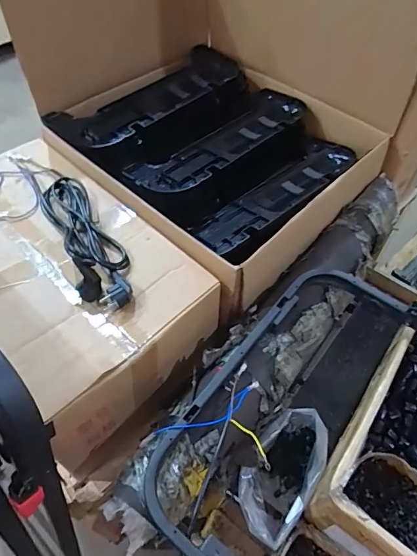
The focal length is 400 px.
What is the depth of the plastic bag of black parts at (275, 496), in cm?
68.8
